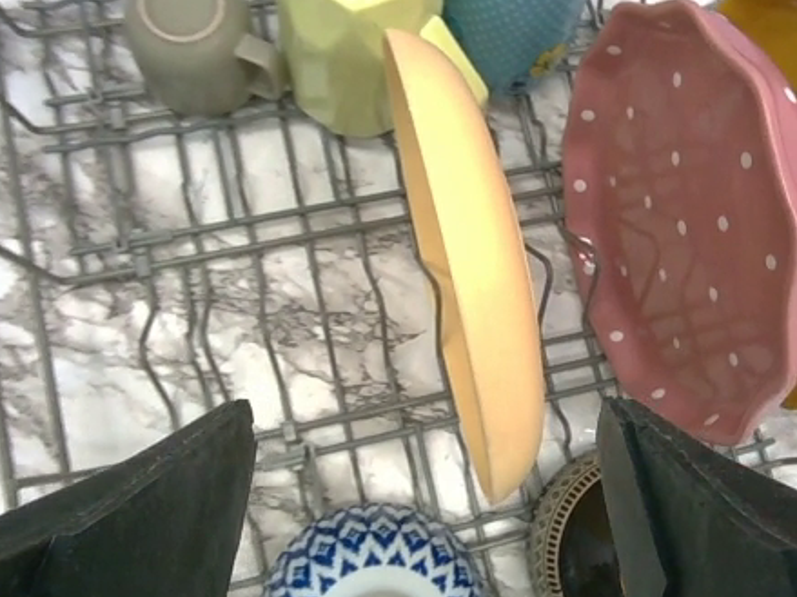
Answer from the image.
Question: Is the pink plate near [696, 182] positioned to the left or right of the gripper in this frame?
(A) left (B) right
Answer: (B)

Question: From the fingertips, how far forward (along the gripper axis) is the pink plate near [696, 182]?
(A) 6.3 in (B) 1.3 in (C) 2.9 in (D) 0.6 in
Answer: (A)

